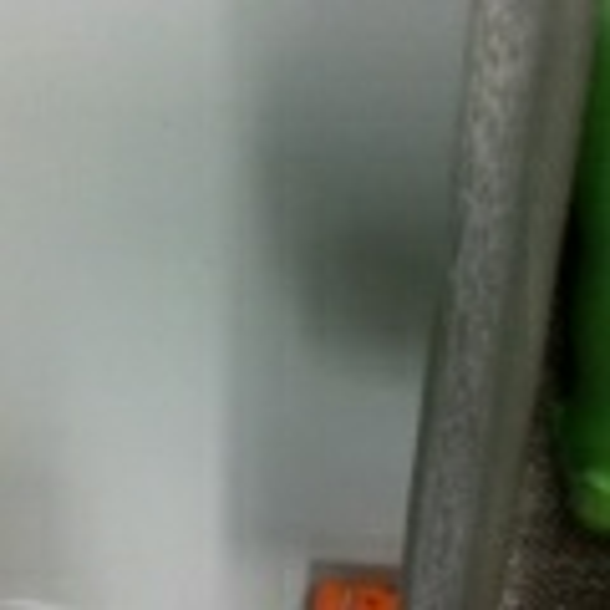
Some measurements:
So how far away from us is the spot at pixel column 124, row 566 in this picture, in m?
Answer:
0.293
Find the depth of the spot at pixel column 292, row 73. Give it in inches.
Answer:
8.6
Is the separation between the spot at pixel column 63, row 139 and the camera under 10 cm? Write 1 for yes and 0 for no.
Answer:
0
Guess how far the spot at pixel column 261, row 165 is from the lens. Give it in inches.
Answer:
9.1
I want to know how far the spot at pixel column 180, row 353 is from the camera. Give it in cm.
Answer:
25.7
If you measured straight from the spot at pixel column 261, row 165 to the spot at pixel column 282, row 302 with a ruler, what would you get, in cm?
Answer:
4.5
